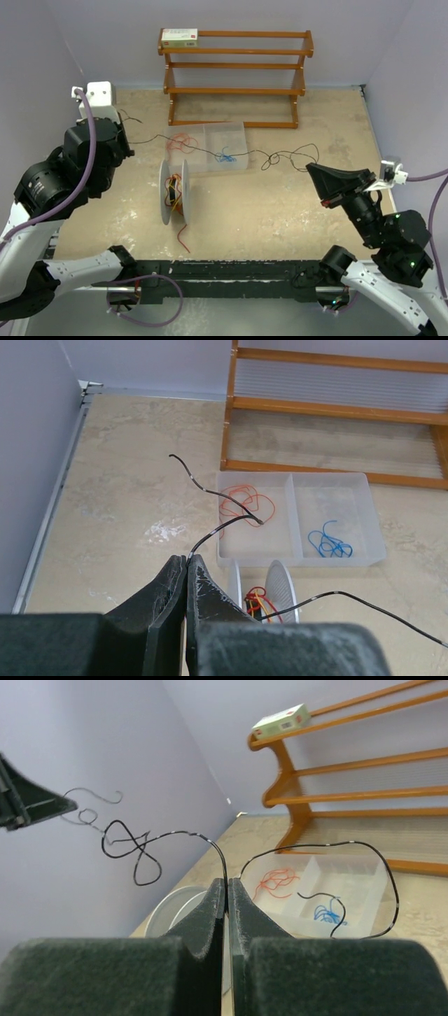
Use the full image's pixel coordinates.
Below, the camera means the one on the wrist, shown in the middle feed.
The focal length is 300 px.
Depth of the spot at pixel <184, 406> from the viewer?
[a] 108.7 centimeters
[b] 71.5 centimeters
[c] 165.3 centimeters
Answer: b
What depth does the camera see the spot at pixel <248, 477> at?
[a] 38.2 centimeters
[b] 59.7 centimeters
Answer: b
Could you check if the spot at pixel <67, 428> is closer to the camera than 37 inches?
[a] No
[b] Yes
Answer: b
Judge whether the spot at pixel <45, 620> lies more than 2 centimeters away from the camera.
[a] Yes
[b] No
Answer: a
